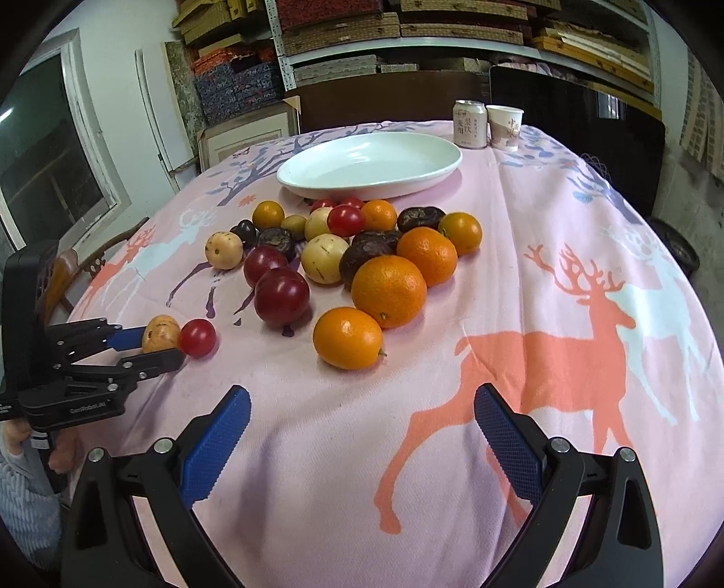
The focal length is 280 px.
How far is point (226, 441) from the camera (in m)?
0.084
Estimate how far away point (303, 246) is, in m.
0.268
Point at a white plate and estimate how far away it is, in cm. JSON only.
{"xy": [390, 164], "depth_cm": 37.9}
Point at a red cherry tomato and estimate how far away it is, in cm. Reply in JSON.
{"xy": [197, 339], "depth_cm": 18.0}
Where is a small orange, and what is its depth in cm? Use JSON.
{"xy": [423, 245], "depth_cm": 18.4}
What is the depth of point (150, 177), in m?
1.003
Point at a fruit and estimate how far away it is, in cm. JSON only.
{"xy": [388, 286], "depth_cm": 16.1}
